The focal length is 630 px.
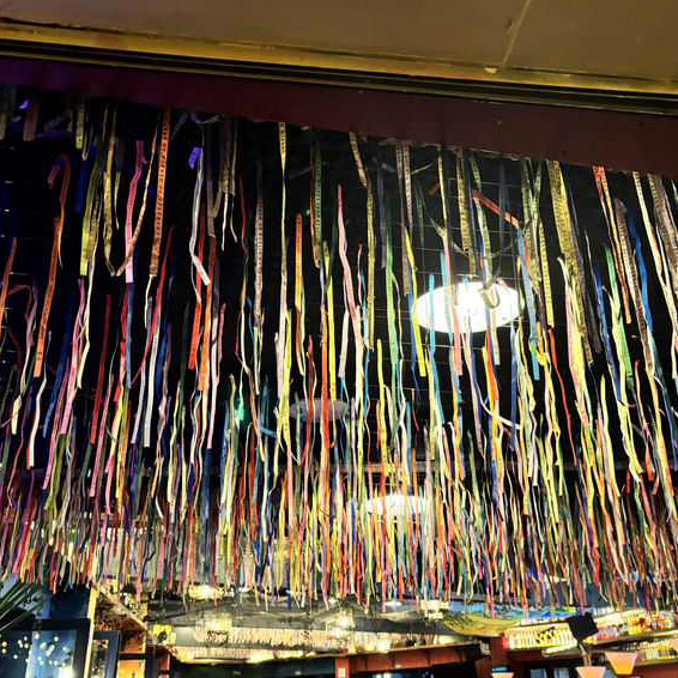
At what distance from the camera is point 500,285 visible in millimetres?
2589

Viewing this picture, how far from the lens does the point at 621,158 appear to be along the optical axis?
1183mm

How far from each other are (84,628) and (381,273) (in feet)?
22.5

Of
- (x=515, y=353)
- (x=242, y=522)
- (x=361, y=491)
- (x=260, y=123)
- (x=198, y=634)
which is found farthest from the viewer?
(x=198, y=634)

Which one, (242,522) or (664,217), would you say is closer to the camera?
(664,217)

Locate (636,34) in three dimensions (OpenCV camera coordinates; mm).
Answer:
(435, -445, 922)

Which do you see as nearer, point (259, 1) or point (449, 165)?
point (259, 1)

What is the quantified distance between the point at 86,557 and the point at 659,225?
5581mm

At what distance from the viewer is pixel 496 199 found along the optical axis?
222 centimetres

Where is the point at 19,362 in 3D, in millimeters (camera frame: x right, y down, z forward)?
(-1652, 122, 3280)

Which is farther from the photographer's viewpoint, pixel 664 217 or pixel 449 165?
pixel 449 165

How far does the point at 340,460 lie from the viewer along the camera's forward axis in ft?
14.7

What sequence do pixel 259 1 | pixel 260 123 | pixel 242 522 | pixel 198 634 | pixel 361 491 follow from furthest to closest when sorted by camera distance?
pixel 198 634
pixel 242 522
pixel 361 491
pixel 260 123
pixel 259 1

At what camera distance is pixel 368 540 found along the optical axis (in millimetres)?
4631

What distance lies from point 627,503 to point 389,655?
42.9 feet

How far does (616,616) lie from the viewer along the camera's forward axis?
911 cm

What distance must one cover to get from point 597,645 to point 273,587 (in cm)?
749

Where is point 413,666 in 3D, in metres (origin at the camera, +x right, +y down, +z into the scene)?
(1.89, 8.29, 15.71)

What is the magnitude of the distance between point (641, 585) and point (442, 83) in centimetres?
725

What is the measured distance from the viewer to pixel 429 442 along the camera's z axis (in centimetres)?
336

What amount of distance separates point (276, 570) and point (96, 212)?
4.14m

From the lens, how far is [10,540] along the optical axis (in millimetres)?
5137

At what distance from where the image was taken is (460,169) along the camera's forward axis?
181 cm
